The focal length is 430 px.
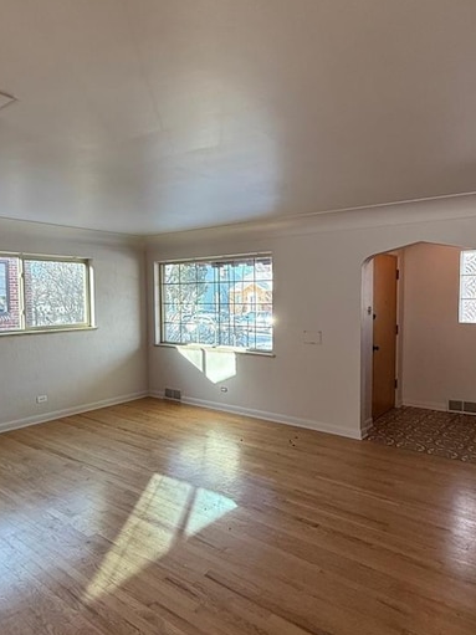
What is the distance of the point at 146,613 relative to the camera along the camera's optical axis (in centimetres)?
210

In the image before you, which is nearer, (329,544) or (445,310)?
(329,544)

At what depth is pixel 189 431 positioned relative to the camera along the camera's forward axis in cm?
504

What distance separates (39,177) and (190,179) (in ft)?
3.60

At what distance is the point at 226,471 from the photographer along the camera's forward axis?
3.85 meters

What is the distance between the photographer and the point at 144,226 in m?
5.42

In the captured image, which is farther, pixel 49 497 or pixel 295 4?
pixel 49 497

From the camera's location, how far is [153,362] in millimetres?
6842

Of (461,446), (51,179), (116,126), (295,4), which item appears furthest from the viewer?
(461,446)

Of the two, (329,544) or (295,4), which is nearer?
(295,4)

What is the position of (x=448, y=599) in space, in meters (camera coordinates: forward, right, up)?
(2.16, 1.07, -1.44)

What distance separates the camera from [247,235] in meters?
5.49

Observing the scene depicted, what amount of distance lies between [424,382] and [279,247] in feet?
9.16

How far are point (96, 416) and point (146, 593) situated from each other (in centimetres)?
377

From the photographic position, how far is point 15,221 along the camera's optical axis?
4998 mm

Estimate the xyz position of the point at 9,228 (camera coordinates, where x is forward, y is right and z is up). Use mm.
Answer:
(5050, -2615, 1020)

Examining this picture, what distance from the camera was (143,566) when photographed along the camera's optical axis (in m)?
2.48

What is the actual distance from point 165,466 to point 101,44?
11.1ft

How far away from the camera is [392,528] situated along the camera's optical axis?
2835mm

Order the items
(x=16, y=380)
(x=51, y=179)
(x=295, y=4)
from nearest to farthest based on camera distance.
(x=295, y=4)
(x=51, y=179)
(x=16, y=380)

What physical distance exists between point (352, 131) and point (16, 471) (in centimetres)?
388

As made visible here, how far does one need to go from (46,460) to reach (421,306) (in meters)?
4.96

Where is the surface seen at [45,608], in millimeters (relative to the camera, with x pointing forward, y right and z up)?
(2149, -951, -1443)
